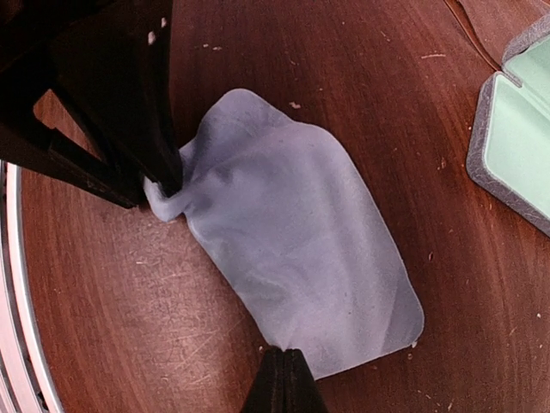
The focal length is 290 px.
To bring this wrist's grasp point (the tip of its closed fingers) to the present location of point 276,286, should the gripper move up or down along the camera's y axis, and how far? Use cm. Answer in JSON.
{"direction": "up", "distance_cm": 2.3}

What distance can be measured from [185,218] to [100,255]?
0.045 meters

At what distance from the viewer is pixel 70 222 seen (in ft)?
0.381

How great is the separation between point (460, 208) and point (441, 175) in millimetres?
19

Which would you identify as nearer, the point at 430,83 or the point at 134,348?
the point at 134,348

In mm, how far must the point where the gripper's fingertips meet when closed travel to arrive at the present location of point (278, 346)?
18

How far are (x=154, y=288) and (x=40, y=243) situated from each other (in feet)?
0.232

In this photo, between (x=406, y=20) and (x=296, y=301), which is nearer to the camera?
(x=296, y=301)

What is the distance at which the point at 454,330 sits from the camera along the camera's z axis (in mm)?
113

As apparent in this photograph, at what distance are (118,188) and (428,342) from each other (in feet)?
0.480

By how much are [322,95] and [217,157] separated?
0.182ft

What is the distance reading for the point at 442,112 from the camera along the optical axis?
0.129 meters

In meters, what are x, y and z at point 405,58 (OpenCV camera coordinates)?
(0.067, -0.078, 0.133)

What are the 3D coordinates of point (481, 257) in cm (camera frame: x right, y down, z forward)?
(10.0, 2.6, 11.9)

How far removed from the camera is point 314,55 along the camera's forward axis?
131mm

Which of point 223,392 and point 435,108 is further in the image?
point 435,108

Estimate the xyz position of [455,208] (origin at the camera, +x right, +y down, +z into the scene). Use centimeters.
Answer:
(8.4, 0.2, 12.2)

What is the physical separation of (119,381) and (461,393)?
6.68 inches

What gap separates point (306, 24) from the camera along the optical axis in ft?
0.439

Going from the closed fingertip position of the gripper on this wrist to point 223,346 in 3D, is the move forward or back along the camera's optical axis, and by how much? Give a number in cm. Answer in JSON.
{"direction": "forward", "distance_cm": 1.9}

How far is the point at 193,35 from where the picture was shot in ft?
0.431

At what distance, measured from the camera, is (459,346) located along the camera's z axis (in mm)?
112

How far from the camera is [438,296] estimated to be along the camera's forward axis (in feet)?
0.379

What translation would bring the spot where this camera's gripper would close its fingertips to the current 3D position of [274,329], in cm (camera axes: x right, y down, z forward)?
(-0.4, -0.5, 1.8)

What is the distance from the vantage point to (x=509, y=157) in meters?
0.125
